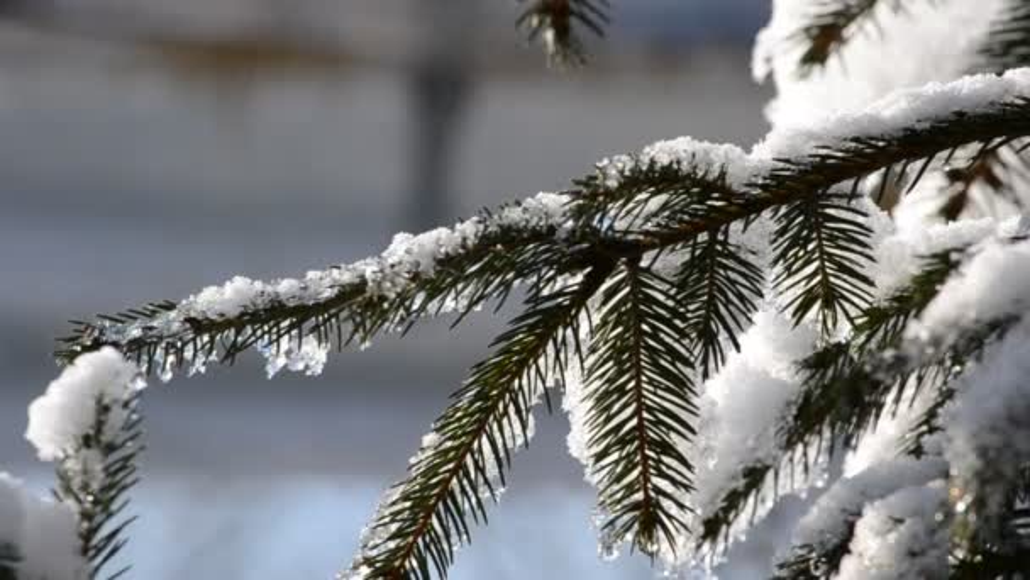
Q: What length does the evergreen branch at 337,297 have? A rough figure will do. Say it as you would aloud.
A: five inches
